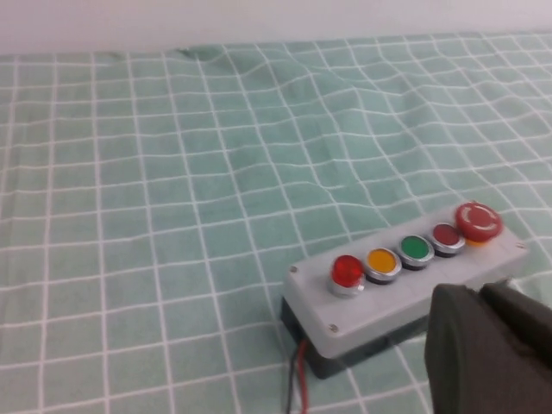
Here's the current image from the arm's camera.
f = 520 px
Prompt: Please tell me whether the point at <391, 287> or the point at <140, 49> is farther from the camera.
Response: The point at <140, 49> lies farther out.

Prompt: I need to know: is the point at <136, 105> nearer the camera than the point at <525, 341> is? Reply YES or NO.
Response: NO.

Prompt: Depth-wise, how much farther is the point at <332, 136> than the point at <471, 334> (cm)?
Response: Roughly 53.4 cm farther from the camera.

